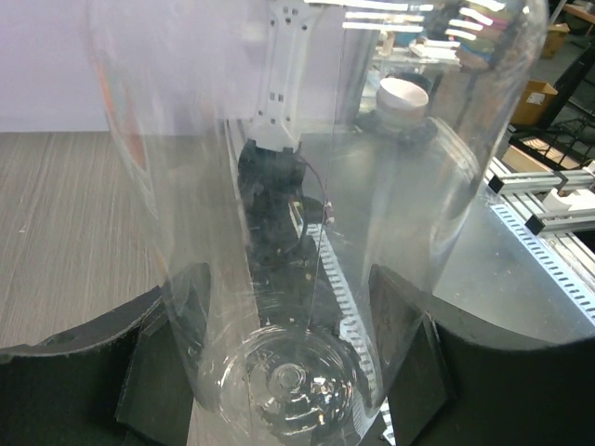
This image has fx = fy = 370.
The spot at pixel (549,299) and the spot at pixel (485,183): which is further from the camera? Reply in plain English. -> The farther one is the spot at pixel (485,183).
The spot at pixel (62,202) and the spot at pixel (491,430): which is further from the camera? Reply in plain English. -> The farther one is the spot at pixel (62,202).
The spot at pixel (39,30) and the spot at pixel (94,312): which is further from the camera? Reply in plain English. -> The farther one is the spot at pixel (39,30).
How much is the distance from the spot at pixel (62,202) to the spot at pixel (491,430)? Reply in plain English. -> About 61.4 cm, straight-line.
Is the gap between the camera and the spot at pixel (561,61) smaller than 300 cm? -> no
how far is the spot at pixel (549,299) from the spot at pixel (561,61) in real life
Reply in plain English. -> Roughly 439.8 cm.
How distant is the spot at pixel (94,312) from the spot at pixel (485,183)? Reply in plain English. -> Estimated: 71.2 cm.
